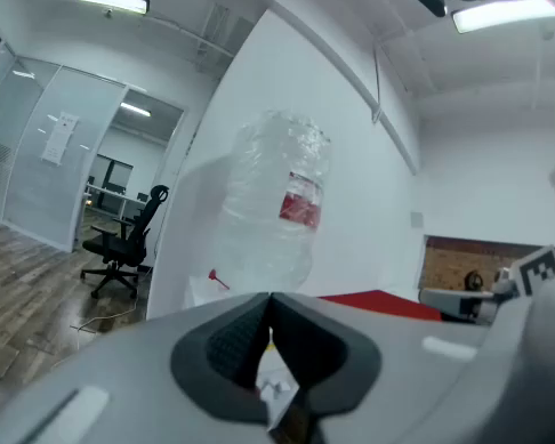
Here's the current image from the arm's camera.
Prompt: The office chair at pixel 118,247 is how far from the bottle at pixel 278,212 in centimeters? Format: JSON
Response: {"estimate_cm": 170.9}

Prompt: The spot at 375,121 is how far from the spot at 360,83 in centimeters? Format: JSON
Response: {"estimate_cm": 30.8}

Prompt: The spot at 286,176 is how far from the spot at 351,250 in centimeters? Format: JSON
Response: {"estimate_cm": 83.4}

